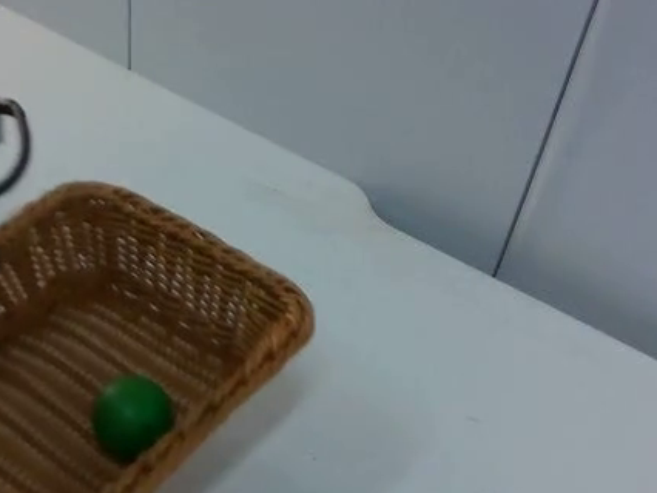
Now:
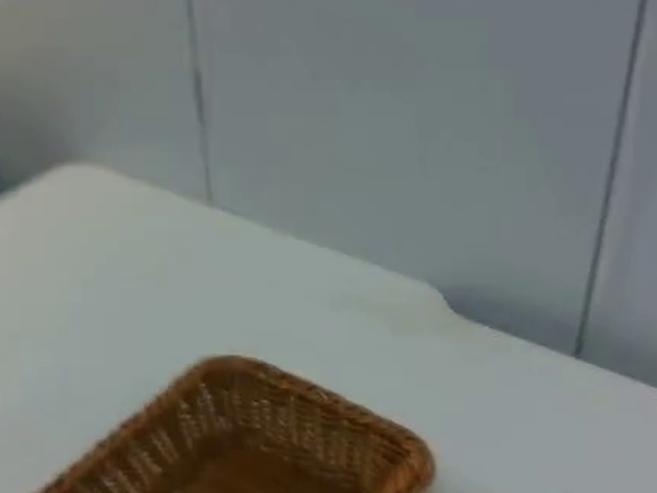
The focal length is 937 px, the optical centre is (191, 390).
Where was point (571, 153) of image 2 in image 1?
[524, 56]
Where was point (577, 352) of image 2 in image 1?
[495, 273]
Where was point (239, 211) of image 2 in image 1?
[157, 78]
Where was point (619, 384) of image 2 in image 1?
[534, 310]
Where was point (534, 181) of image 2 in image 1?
[480, 82]
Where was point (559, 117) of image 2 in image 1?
[518, 14]
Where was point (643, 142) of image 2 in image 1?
[603, 53]
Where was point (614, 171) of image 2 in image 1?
[566, 82]
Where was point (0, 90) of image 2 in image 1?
out of view
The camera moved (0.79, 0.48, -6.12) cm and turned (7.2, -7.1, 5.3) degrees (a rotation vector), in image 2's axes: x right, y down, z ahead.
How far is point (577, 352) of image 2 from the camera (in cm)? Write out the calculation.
Match in image 1: (495, 273)
Lens distortion: small
Corrected for the turn = (495, 273) rotated by (-7.2, 7.1, -5.3) degrees = (618, 354)
Disparity in x = 618 − 577 = 41 px
Pixels from centre = 618 − 191 = 427 px
Depth = (focal length × move right − pixels from centre × move ahead) ÷ disparity = (937 × 0.79 − 427 × (-6.12)) ÷ 41 = (740.23 − (-2613.24)) ÷ 41 = 3353.47 ÷ 41 = 81.8 cm
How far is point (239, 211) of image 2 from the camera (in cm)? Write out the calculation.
Match in image 1: (157, 78)
Lens distortion: small
Corrected for the turn = (157, 78) rotated by (-7.2, 7.1, -5.3) degrees = (250, 203)
Disparity in x = 250 − 239 = 11 px
Pixels from centre = 250 − 191 = 59 px
Depth = (focal length × move right − pixels from centre × move ahead) ÷ disparity = (937 × 0.79 − 59 × (-6.12)) ÷ 11 = (740.23 − (-361.08)) ÷ 11 = 1101.31 ÷ 11 = 100.1 cm
